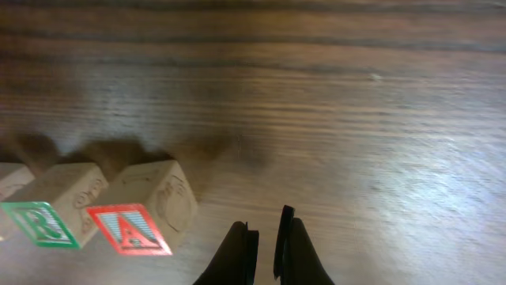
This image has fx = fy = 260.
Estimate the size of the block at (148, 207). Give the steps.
True size ~ 4.0 cm
Edge pixels: (118, 177), (181, 240)
Size in pixels = sqrt((181 - 118)**2 + (240 - 177)**2) = 89 px
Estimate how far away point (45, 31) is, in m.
0.103
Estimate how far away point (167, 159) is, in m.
0.124
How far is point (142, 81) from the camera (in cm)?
10.6
